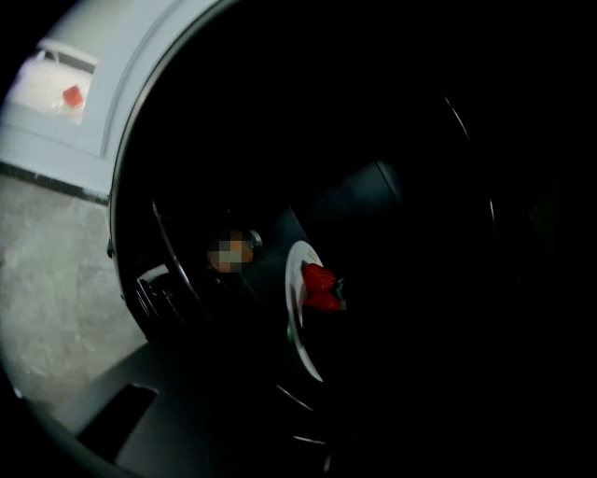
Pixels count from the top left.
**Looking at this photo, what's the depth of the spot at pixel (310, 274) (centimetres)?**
14.2cm

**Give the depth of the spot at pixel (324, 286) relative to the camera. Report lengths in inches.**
5.4in

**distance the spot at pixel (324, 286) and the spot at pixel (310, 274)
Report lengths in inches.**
0.7in

